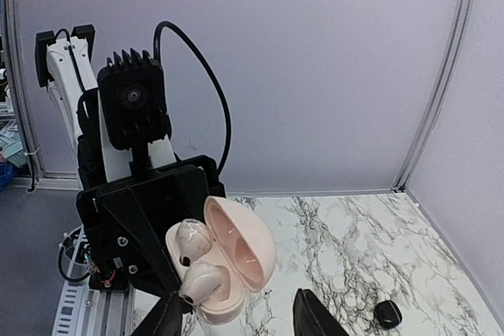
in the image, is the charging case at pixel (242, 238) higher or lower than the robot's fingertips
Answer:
higher
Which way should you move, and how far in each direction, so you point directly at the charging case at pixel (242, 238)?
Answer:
0.1 cm to the right / 1.1 cm up
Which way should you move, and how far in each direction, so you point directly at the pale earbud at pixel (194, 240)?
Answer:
1.8 cm to the left / 0.9 cm up
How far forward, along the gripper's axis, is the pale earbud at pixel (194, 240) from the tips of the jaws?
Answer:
roughly 2.6 cm
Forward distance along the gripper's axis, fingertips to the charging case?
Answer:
roughly 2.5 cm
